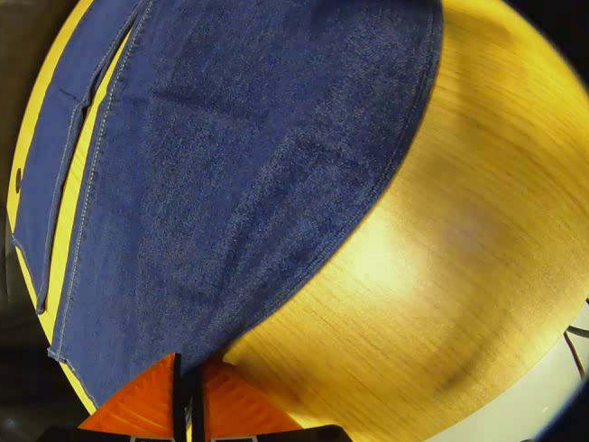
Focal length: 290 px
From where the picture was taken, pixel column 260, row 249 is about 0.108 metres away.
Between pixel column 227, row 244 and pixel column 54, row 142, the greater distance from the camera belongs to pixel column 54, row 142.
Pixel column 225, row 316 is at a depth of 0.114 metres.
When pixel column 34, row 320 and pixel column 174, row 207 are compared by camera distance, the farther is pixel column 34, row 320.
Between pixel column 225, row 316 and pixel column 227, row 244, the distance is 0.035 metres.
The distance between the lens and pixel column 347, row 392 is 0.090 metres.
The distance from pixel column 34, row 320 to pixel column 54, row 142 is 0.786 metres.
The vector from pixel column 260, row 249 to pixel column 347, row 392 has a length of 0.072 metres.
